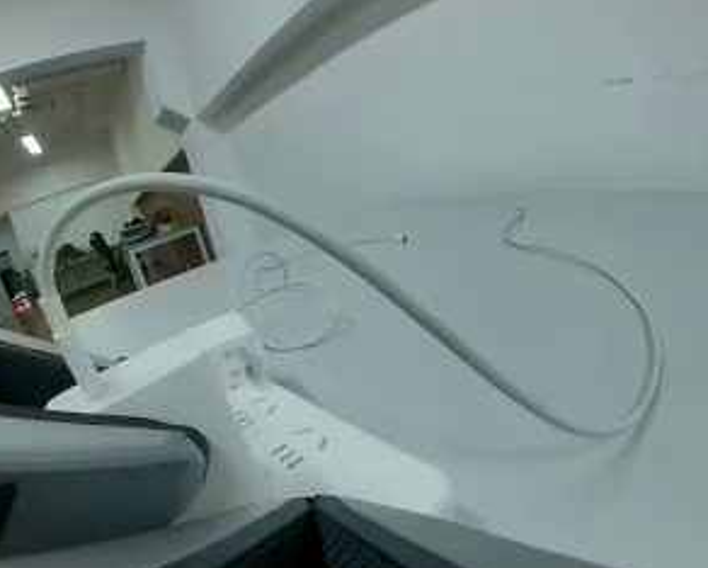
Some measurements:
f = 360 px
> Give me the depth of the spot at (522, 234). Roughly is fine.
52 centimetres
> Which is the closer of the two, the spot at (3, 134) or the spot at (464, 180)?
The spot at (464, 180)
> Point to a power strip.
(255, 409)
